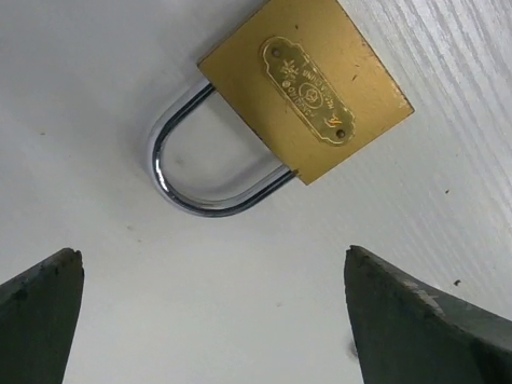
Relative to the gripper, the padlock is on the right.
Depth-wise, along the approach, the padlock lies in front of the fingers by 5.5 centimetres.
